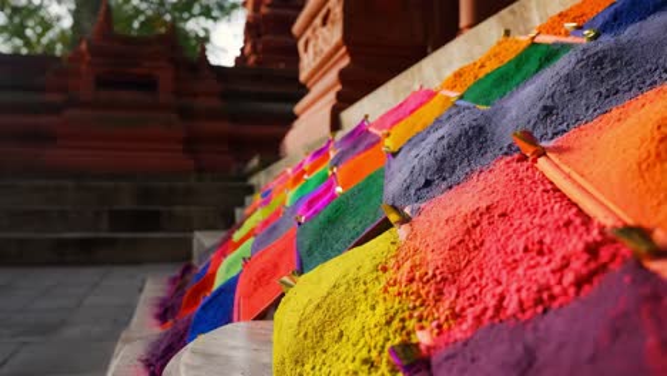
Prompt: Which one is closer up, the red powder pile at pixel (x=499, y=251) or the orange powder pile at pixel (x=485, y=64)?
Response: The red powder pile

